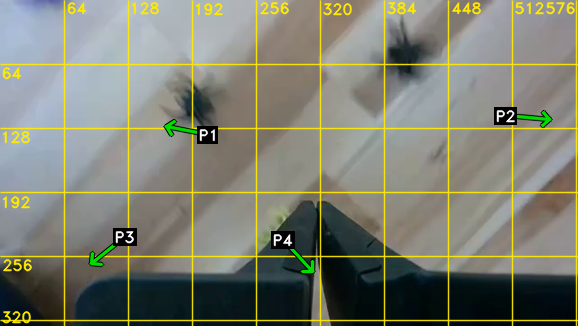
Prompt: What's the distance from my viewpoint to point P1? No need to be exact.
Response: Close to 17 cm.

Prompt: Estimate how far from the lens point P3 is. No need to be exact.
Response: Close to 17 cm.

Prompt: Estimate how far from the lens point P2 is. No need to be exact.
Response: Maybe 15 cm.

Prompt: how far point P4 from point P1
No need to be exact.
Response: It comes to 14 cm.

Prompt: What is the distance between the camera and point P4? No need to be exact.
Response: 6 cm from the camera.

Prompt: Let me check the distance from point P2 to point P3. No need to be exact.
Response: Estimated: 27 cm.

